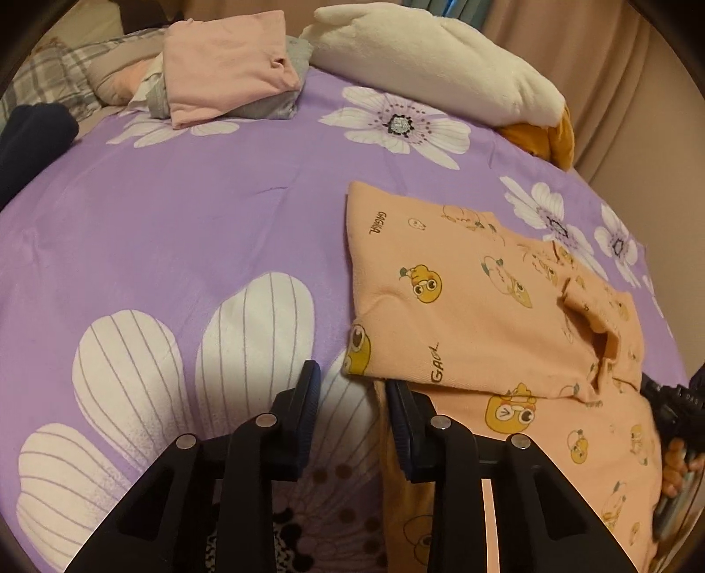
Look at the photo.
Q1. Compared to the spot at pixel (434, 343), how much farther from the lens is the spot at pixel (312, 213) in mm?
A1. 55 millimeters

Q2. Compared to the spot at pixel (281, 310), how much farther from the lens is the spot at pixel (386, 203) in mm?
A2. 67 millimeters

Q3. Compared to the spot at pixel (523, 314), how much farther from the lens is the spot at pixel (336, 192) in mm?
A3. 51 millimeters

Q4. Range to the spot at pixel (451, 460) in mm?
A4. 61 millimeters

